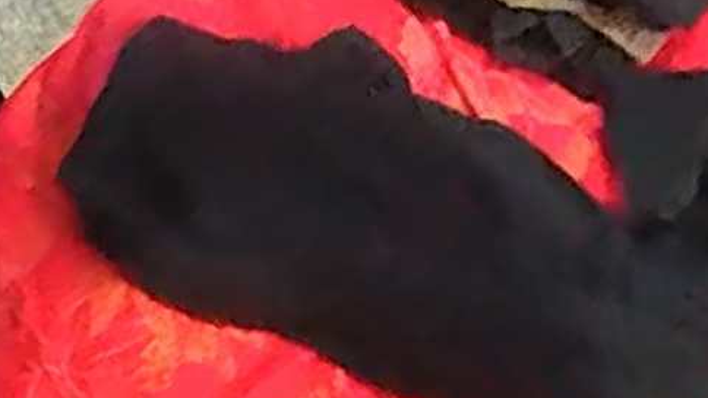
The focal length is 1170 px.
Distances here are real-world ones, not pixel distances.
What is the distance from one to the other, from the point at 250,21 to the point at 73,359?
28.1 centimetres

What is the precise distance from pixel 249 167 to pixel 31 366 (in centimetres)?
19.2

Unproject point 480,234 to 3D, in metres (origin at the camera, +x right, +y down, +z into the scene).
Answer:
(0.079, 0.023, 0.748)

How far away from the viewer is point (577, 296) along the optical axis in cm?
73.5

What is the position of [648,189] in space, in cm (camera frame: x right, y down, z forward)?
(19.4, -0.6, 79.1)

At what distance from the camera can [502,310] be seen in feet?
2.40

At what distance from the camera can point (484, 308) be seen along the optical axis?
73.3 centimetres

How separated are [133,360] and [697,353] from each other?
0.35 metres

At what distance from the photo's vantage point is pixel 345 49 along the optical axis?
0.82 metres

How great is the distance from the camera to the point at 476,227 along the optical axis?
74.9cm

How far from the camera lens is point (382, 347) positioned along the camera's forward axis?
0.73m

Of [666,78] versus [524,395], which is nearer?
[524,395]

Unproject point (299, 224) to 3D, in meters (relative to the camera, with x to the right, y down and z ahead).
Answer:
(-0.035, 0.016, 0.750)

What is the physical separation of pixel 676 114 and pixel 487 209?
15.3 centimetres

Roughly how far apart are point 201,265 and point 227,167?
6.8cm

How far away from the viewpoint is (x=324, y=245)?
0.75 m

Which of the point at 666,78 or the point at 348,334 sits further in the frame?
the point at 666,78

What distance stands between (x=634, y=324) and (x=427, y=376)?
0.424 feet

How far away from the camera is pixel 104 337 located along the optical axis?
754 mm

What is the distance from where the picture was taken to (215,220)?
0.75 meters
